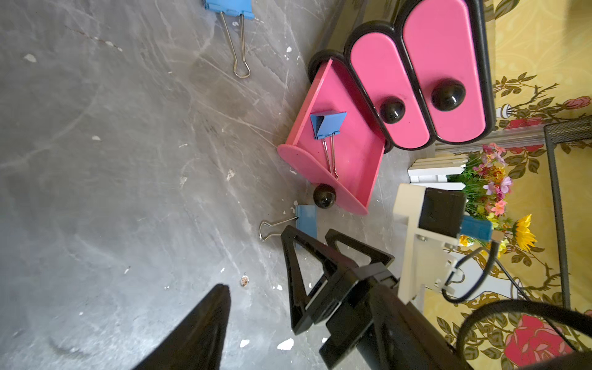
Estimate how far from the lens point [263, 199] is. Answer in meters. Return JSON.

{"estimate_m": 0.234}

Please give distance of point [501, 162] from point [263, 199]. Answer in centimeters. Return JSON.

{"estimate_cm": 53.2}

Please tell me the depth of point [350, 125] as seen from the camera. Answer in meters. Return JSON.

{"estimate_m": 0.339}

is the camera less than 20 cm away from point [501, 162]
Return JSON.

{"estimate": false}

